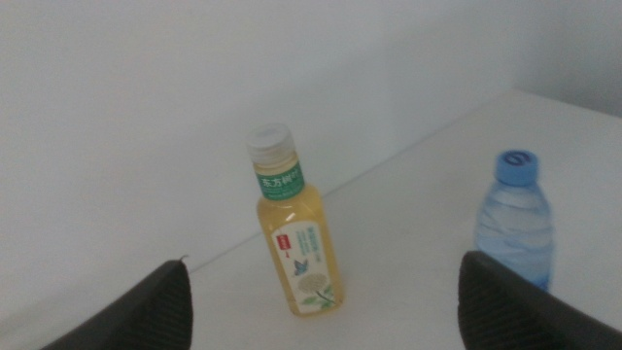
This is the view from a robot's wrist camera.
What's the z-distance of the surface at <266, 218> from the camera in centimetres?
around 38.7 centimeters

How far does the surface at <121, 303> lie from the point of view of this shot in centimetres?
around 9.1 centimeters

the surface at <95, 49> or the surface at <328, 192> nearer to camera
the surface at <95, 49>

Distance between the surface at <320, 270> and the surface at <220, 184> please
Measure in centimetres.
around 18.4 centimeters

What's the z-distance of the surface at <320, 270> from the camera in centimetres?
around 42.1 centimeters

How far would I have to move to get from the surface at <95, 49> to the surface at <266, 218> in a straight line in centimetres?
around 22.1 centimeters

